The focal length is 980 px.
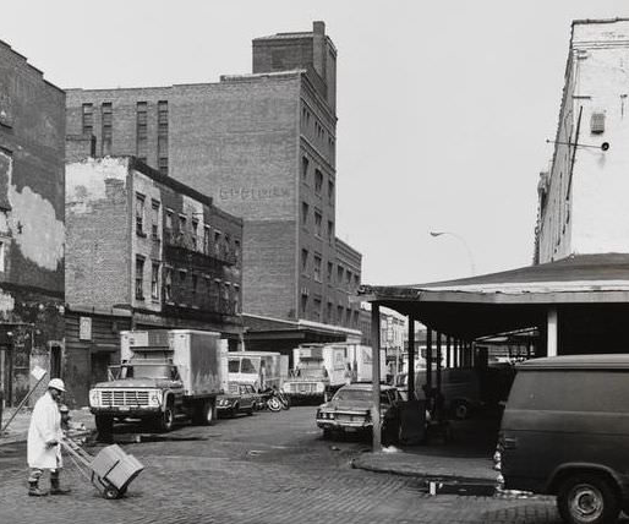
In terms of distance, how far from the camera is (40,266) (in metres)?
38.7

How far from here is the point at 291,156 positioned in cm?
7302

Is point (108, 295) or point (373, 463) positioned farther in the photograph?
point (108, 295)

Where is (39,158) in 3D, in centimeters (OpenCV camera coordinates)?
(-1082, -407, 3880)

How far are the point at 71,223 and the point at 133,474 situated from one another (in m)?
37.5

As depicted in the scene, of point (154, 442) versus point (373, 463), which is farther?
point (154, 442)

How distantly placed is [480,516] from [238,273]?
52.8m

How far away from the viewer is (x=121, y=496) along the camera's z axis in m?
14.0

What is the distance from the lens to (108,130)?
7626 centimetres

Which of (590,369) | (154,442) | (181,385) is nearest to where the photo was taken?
(590,369)

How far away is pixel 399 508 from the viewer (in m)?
13.5

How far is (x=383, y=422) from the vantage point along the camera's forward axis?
81.4ft

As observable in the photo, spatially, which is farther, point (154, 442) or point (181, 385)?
point (181, 385)

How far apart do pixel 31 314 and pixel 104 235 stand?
11195 mm

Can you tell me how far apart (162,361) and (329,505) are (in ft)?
52.5

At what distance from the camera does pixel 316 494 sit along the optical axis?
49.6 ft

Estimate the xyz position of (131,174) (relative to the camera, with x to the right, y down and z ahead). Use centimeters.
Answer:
(-900, -430, 4847)

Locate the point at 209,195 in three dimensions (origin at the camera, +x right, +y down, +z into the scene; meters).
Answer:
(-7.77, -4.95, 73.16)

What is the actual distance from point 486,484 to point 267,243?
56789mm

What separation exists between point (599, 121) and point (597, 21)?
92.3 inches

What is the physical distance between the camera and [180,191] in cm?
5468

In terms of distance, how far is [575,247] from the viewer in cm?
2267

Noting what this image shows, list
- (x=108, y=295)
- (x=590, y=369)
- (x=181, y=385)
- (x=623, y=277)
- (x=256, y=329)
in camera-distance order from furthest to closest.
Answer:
1. (x=256, y=329)
2. (x=108, y=295)
3. (x=181, y=385)
4. (x=623, y=277)
5. (x=590, y=369)
